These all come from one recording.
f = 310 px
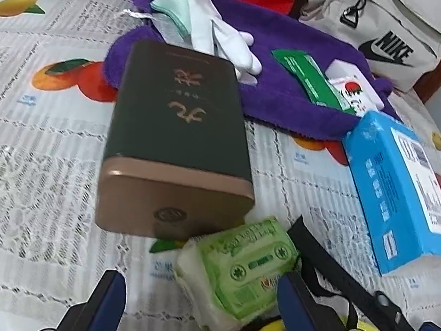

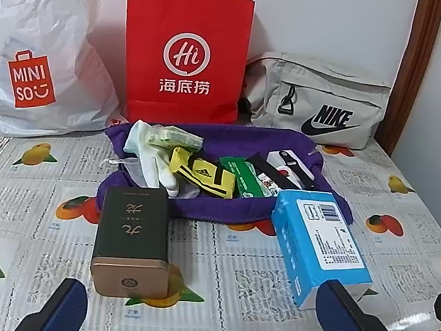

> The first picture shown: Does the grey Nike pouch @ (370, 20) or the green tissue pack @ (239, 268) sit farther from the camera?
The grey Nike pouch, it's more distant.
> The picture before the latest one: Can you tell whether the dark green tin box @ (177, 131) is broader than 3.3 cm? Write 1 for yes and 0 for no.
1
